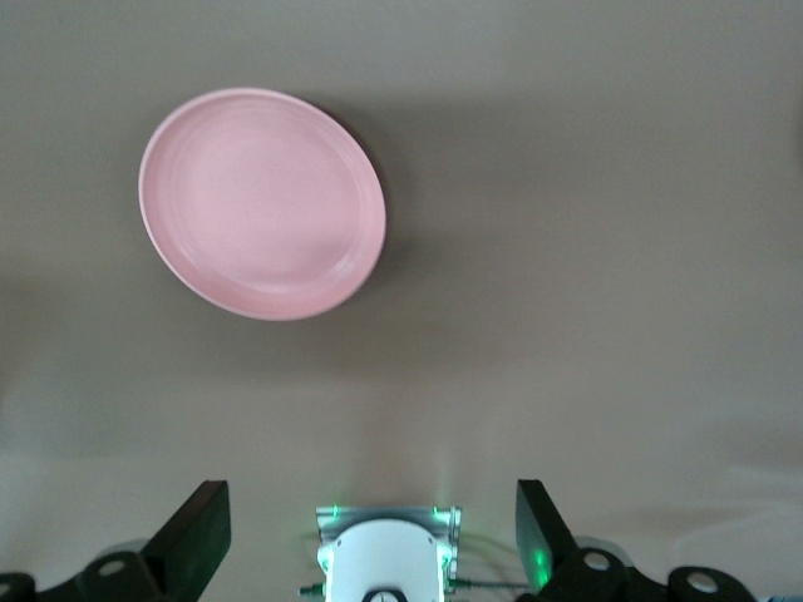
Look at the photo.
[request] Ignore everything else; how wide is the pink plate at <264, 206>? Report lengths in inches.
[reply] Maybe 7.7 inches.
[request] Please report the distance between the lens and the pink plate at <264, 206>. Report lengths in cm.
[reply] It's roughly 41.8 centimeters from the lens.
